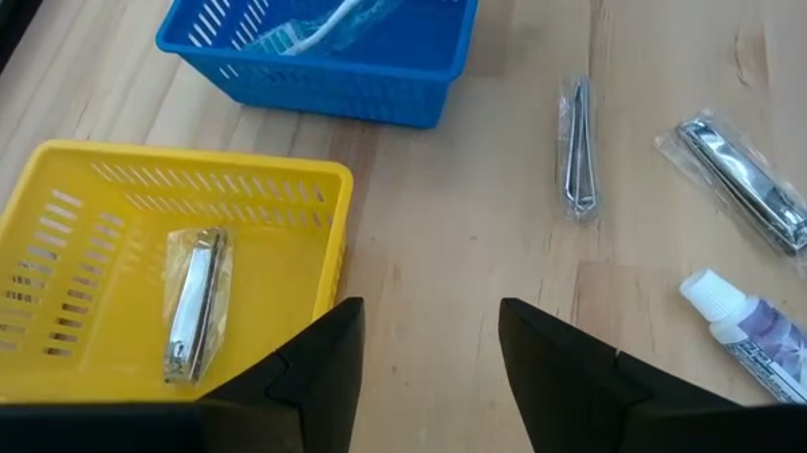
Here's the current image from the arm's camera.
* **range to the tube from gripper tips:** 15.6 cm
* **gripper-frame in-plane gripper move to the yellow tray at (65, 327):** 17.3 cm to the left, then 5.5 cm down
